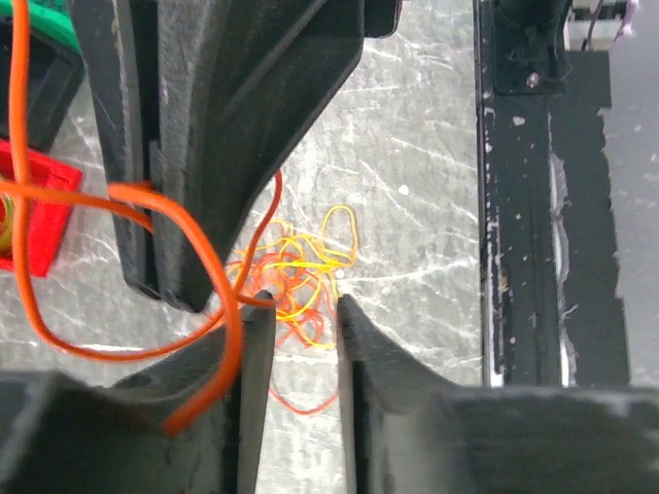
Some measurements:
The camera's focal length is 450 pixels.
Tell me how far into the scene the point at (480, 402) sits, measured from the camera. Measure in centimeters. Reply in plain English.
About 3.3 cm from the camera.
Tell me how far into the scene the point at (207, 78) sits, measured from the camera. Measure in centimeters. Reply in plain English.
About 7.0 cm from the camera.
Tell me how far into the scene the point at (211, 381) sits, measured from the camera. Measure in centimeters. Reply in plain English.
About 7.7 cm from the camera.
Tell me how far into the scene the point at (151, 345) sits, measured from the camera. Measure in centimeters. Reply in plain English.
About 44.5 cm from the camera.
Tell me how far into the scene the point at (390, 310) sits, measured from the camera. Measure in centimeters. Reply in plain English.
About 42.6 cm from the camera.
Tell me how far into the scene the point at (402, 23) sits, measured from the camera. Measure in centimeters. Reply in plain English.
About 49.4 cm from the camera.
